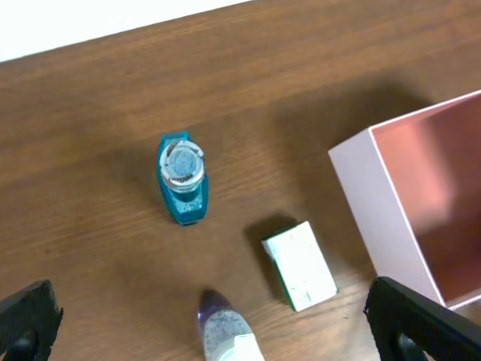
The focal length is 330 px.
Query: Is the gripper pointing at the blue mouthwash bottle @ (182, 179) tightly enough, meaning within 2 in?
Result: Yes.
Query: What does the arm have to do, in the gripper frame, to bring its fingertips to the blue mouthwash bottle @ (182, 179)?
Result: 0.9 in to the left, 0.9 in down and 5.0 in forward.
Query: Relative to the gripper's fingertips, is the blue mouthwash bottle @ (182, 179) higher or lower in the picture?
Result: Higher.
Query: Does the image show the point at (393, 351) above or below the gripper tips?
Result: Below.
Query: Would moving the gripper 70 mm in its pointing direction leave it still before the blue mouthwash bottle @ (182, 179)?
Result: Yes.
